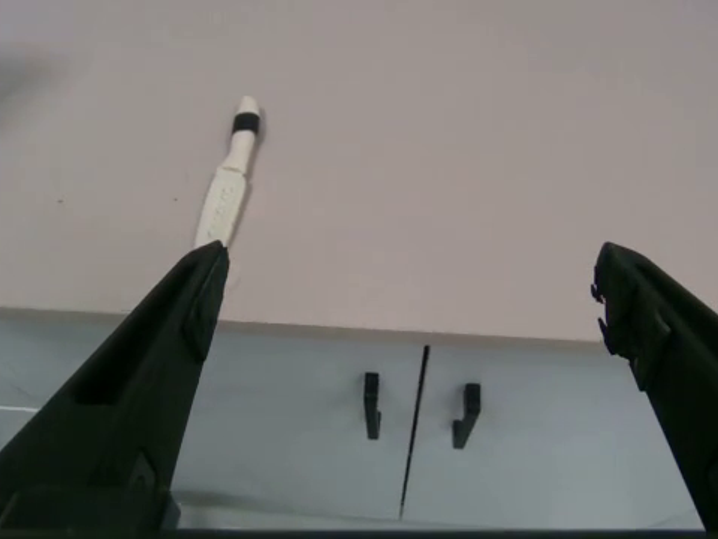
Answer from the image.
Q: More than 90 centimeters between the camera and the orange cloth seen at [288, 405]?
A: No orange cloth visible
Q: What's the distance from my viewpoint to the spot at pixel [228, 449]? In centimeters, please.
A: 56.7
